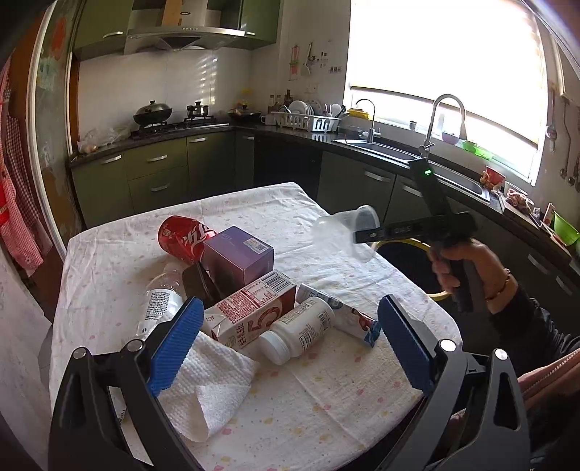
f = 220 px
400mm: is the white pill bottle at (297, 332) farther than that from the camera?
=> no
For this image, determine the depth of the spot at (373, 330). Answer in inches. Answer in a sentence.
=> In camera coordinates, the spot at (373, 330) has a depth of 10.0in.
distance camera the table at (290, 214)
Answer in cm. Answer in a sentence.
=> Measured from the camera, the table at (290, 214) is 51.8cm away.
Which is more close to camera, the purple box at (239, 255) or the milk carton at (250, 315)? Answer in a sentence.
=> Measured from the camera, the closer of the purple box at (239, 255) and the milk carton at (250, 315) is the milk carton.
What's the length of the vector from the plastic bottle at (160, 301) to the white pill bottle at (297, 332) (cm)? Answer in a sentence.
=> The 3D distance between the plastic bottle at (160, 301) and the white pill bottle at (297, 332) comes to 14.7cm.
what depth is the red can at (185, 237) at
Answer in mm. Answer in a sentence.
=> Relative to the camera, the red can at (185, 237) sits at a depth of 302mm.
